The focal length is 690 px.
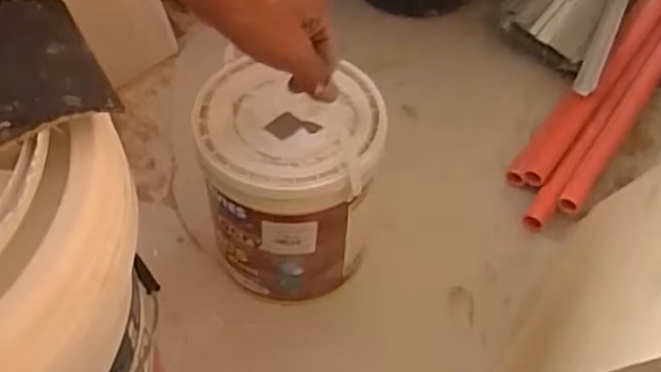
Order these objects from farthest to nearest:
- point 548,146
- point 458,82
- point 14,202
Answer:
1. point 458,82
2. point 548,146
3. point 14,202

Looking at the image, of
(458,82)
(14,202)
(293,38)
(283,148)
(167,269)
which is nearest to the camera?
(14,202)

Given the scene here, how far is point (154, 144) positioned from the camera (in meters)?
0.869

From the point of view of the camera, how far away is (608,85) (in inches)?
35.39

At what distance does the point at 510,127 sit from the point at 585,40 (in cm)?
19.0

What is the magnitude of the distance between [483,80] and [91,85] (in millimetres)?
665

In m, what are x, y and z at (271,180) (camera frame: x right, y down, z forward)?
(-0.049, -0.004, 0.572)

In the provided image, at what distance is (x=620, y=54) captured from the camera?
93.6 cm

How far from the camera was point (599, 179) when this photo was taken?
84.3cm

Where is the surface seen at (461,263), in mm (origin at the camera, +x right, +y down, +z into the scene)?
(147, 87, 789)

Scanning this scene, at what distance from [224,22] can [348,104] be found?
0.192 meters

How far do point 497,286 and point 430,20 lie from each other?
1.393ft

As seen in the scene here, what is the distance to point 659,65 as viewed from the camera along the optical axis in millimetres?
931

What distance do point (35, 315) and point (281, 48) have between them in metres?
0.247

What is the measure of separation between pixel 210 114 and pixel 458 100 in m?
0.412

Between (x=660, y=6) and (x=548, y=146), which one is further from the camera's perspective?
(x=660, y=6)

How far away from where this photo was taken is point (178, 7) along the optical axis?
3.235 feet

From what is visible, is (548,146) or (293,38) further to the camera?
(548,146)

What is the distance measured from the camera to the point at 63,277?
0.321m

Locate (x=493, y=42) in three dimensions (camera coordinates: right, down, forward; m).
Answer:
(0.225, -0.199, 0.963)

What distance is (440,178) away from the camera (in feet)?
2.845

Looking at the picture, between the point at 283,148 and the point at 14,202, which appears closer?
the point at 14,202

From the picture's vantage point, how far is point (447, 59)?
3.138ft
